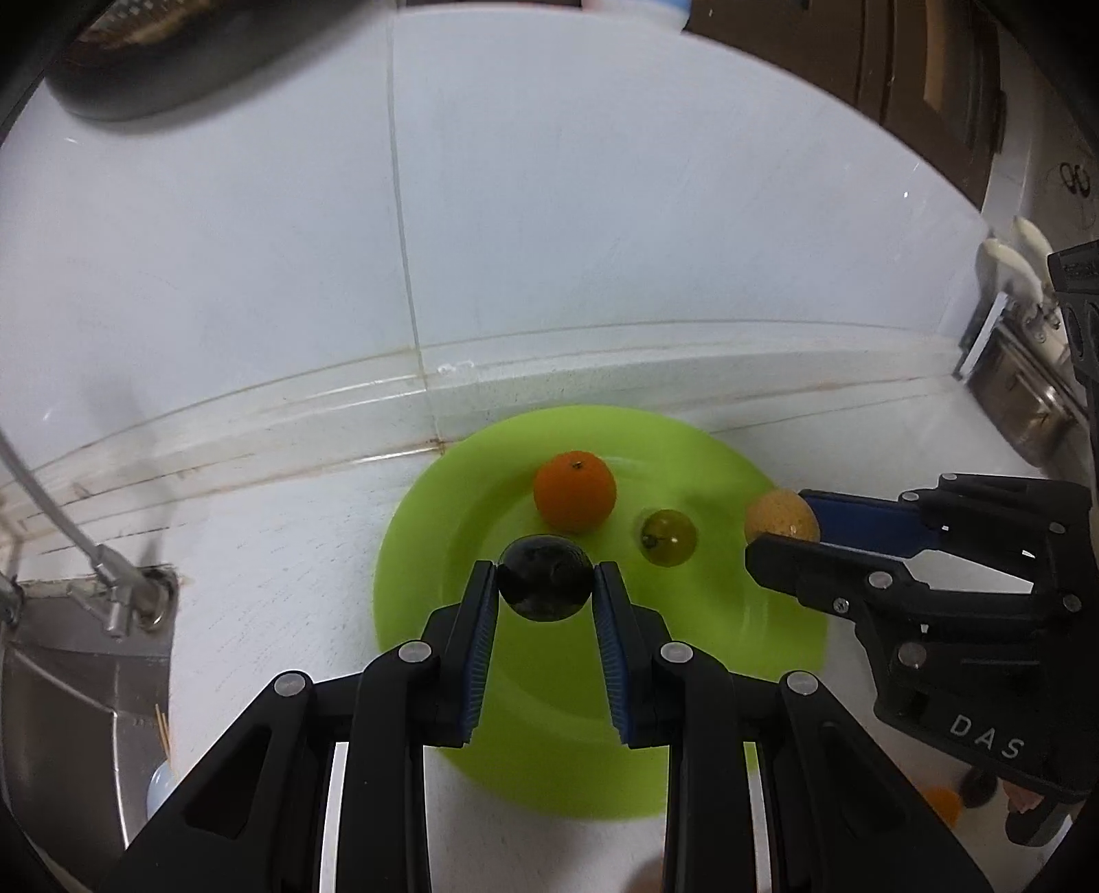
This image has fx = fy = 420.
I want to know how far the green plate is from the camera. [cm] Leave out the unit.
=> 14
